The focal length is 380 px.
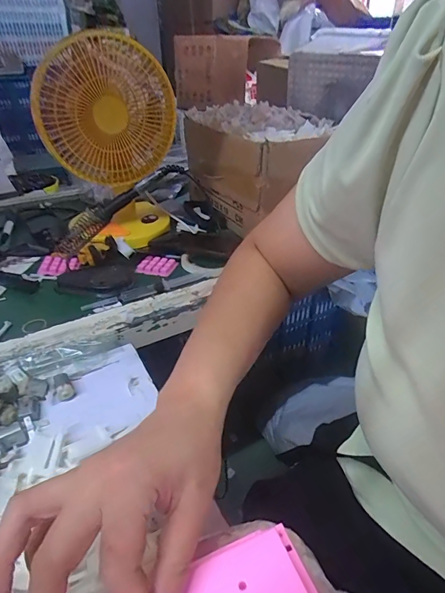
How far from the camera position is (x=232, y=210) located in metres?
0.73

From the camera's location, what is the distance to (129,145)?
64.8cm

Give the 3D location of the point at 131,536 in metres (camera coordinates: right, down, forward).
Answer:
(-0.046, 0.120, 0.191)

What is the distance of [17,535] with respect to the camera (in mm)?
201

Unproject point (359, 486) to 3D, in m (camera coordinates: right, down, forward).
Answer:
(0.130, 0.180, 0.361)

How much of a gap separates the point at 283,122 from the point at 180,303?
1.498 feet

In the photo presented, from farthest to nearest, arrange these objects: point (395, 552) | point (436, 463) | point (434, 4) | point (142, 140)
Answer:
point (142, 140) → point (395, 552) → point (436, 463) → point (434, 4)

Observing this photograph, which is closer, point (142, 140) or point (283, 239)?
point (283, 239)

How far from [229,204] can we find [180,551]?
0.61 metres

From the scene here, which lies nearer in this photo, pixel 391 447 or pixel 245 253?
pixel 391 447

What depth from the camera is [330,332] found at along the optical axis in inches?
52.25

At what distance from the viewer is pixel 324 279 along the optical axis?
389 mm

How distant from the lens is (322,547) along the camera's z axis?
381 mm

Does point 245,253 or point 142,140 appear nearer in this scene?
point 245,253

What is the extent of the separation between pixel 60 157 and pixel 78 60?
139mm

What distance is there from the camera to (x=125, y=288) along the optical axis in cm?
57.7

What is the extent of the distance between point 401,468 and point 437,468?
26 mm

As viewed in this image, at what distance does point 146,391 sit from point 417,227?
30.7cm

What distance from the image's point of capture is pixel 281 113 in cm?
77.4

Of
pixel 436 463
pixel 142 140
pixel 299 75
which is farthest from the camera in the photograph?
pixel 299 75

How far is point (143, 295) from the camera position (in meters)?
0.56

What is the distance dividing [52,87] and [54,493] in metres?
0.53

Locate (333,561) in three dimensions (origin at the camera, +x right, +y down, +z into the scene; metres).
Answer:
(0.108, 0.258, 0.371)
